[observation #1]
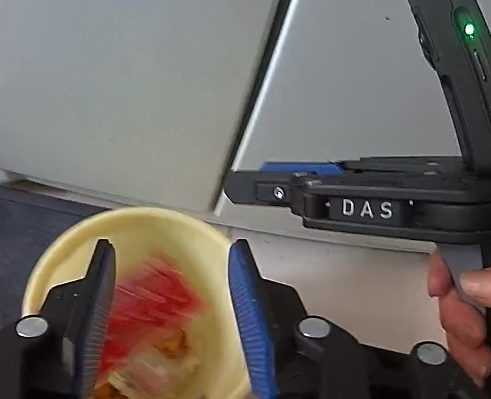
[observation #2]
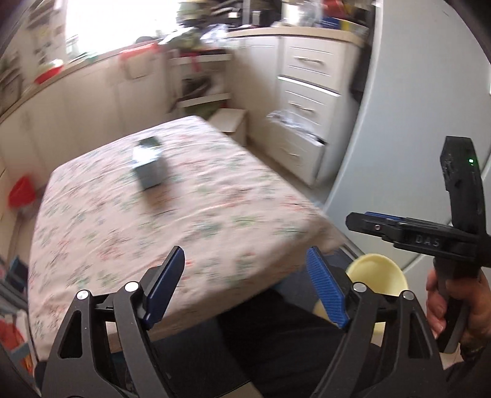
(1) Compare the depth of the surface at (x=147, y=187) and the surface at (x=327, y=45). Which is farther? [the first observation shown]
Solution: the surface at (x=147, y=187)
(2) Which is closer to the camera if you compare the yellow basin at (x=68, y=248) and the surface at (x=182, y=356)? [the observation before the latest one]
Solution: the yellow basin at (x=68, y=248)
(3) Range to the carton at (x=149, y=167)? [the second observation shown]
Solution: 28.1 cm
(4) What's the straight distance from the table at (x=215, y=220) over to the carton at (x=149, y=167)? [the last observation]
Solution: 14.5 cm
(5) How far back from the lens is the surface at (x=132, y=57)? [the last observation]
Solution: 71.3 cm
